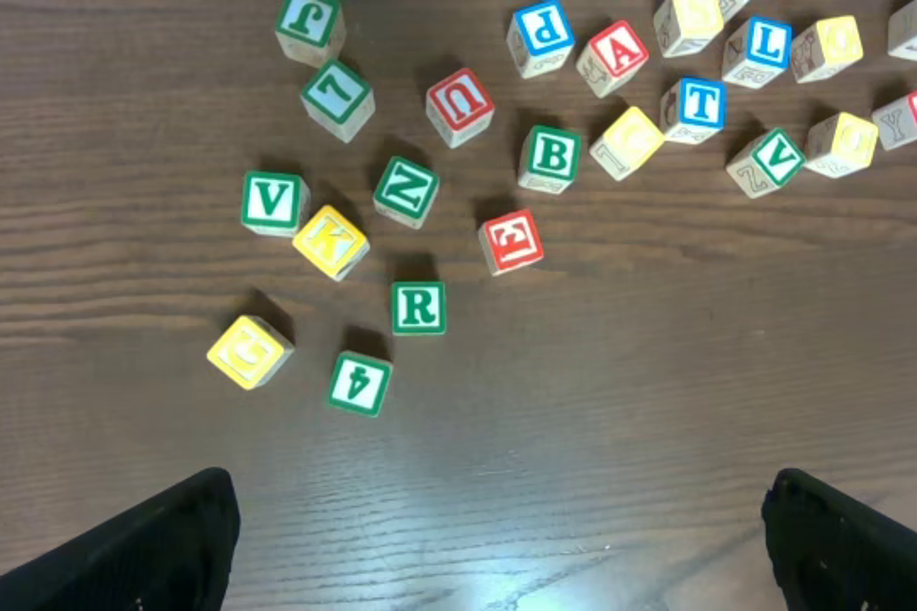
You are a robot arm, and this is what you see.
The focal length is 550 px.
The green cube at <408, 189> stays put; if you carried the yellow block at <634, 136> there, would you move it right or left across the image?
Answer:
Left.
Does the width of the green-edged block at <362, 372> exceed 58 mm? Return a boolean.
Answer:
False
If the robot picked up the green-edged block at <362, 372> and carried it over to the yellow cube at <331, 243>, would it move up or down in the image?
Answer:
Up.
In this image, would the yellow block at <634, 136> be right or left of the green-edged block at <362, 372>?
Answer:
Right.
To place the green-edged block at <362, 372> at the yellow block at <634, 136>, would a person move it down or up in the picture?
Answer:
Up.
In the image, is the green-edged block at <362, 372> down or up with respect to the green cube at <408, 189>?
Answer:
Down.
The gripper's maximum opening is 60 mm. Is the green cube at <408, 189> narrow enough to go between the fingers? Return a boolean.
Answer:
True
